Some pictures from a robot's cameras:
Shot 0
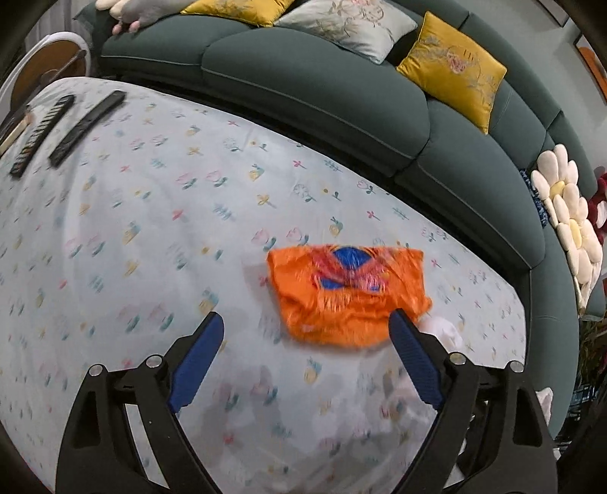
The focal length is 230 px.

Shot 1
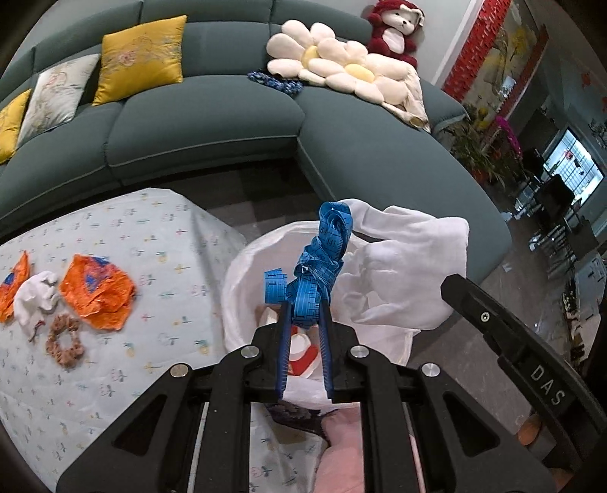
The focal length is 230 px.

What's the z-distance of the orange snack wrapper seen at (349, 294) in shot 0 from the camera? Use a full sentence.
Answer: The depth of the orange snack wrapper seen at (349, 294) in shot 0 is 18.4 centimeters.
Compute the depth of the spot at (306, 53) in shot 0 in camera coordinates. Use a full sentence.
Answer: Relative to the camera, the spot at (306, 53) in shot 0 sits at a depth of 50.5 centimeters.
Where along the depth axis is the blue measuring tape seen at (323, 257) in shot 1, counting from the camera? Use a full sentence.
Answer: By my estimate, the blue measuring tape seen at (323, 257) in shot 1 is 13.3 centimeters from the camera.
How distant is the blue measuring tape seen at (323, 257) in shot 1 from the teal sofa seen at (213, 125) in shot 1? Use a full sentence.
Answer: The straight-line distance between the teal sofa seen at (213, 125) in shot 1 and the blue measuring tape seen at (323, 257) in shot 1 is 69.3 centimeters.
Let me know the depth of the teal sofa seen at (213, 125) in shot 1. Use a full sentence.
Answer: Along the camera's viewing axis, the teal sofa seen at (213, 125) in shot 1 is 62.5 centimeters out.
